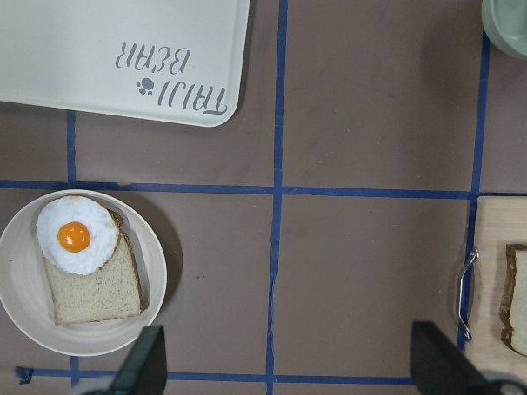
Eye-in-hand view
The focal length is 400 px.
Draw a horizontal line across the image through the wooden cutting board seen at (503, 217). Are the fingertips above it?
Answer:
no
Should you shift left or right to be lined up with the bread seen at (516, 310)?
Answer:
right
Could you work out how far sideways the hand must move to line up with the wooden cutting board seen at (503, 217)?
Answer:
right 280 mm
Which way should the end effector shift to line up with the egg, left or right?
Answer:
left
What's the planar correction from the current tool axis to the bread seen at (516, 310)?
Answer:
right 293 mm / down 122 mm
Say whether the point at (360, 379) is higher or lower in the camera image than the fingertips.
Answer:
lower
